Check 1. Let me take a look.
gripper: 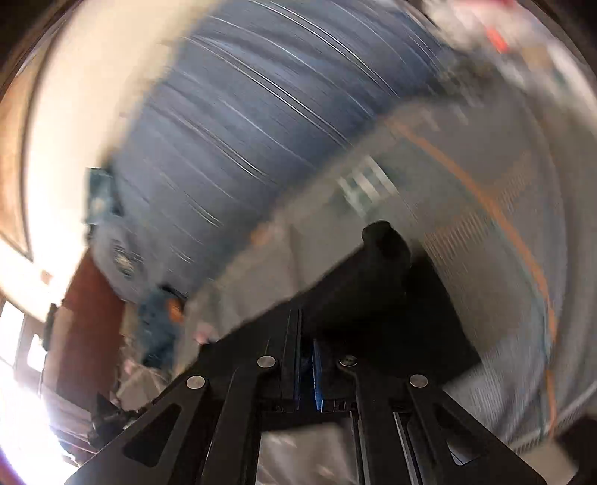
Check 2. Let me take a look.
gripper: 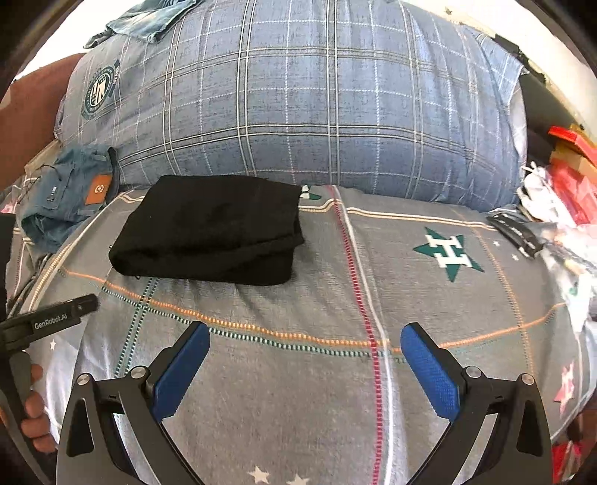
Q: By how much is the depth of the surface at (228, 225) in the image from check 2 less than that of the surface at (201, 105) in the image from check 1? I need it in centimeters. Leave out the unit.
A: 17.1
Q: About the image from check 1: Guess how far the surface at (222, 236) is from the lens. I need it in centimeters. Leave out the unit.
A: 54.1
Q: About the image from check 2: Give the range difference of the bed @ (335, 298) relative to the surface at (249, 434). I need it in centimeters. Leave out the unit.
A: 8.4
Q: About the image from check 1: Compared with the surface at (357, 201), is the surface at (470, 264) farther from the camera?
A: no
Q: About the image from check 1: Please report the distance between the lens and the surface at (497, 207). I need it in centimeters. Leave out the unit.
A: 14.0
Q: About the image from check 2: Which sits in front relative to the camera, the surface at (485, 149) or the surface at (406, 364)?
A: surface at (406, 364)
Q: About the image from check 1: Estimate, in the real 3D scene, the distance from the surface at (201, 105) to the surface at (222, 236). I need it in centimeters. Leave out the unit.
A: 31.7
